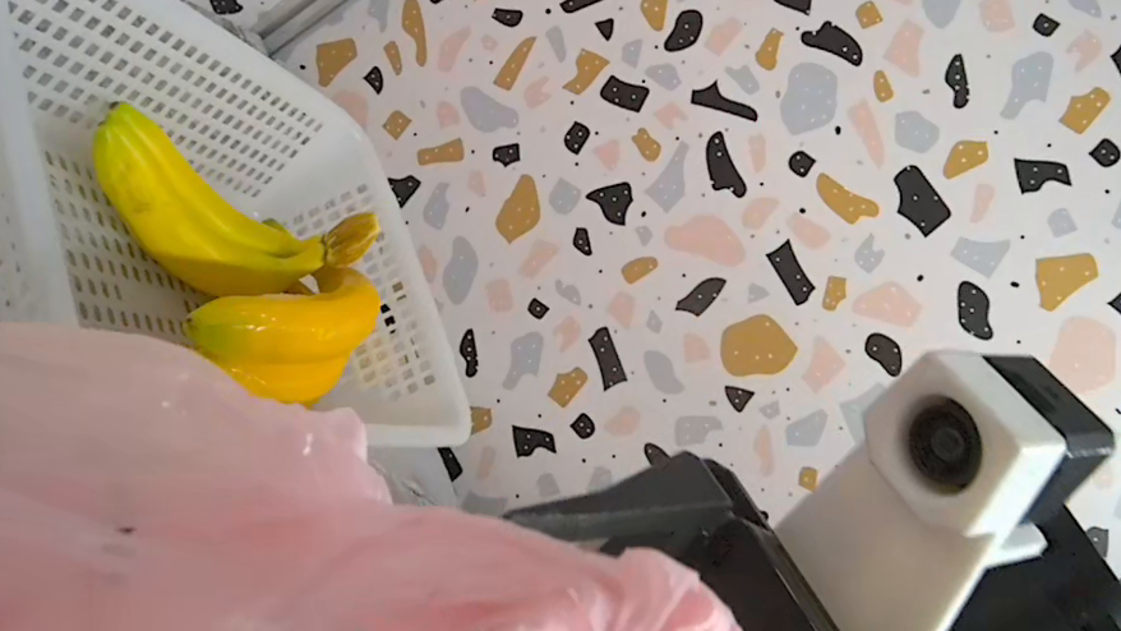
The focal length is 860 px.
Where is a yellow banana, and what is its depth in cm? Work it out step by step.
Pixel: (227, 254)
Edges: (94, 167), (320, 267)
Size in the image = √((320 - 94)² + (267 - 167)²) = 247 px
Physical size ≈ 14.9 cm
Distance = focal length × physical size / size in the image = 860 × 14.9 / 247 = 51.9 cm
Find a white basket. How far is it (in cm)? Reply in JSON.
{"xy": [67, 36], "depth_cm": 47.1}
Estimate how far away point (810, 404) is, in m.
0.780
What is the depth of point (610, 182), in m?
0.820
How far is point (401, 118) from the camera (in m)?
0.866
